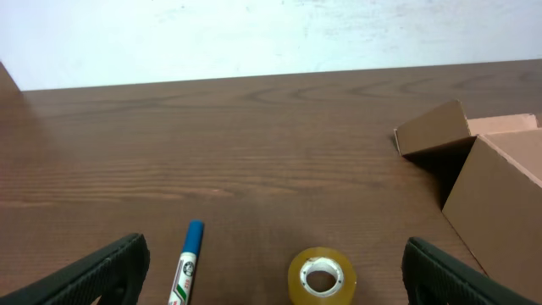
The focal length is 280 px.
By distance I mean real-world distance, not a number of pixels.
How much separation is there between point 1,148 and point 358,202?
0.555 m

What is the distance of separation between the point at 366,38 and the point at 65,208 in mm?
577

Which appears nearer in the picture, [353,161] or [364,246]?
[364,246]

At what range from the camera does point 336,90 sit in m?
0.529

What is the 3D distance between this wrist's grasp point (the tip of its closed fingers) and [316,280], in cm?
17.3

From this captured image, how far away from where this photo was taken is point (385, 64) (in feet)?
1.931

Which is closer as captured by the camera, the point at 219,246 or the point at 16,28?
the point at 219,246

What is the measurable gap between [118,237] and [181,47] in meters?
0.409

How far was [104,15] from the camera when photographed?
52.3 centimetres

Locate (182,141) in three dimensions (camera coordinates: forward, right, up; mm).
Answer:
(427, -141, 19)

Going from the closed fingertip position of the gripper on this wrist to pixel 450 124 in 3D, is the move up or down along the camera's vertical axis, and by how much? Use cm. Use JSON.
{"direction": "up", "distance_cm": 6.3}

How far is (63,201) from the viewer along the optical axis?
339 mm

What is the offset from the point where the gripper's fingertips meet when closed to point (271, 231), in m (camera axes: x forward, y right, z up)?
(0.192, -0.001, -0.048)

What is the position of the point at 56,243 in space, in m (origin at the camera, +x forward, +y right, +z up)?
(0.290, -0.231, -0.096)

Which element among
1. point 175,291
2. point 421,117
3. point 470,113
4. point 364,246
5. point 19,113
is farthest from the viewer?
point 19,113

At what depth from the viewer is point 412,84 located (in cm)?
52.8

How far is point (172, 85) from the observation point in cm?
58.9

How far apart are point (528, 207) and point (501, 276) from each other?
0.069 metres

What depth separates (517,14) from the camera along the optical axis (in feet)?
1.753

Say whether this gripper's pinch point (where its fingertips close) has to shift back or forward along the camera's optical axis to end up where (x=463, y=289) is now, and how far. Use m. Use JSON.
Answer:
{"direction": "back", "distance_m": 0.030}

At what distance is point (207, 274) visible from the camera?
0.253 metres

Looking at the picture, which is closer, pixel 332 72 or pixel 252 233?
pixel 252 233

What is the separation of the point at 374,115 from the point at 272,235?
0.279 m

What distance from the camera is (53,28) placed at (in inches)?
21.11

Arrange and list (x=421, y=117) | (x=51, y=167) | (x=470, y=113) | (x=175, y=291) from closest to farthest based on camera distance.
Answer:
(x=175, y=291) < (x=421, y=117) < (x=51, y=167) < (x=470, y=113)

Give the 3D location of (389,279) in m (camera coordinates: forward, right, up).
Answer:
(0.240, 0.103, -0.110)

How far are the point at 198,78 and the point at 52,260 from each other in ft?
1.413
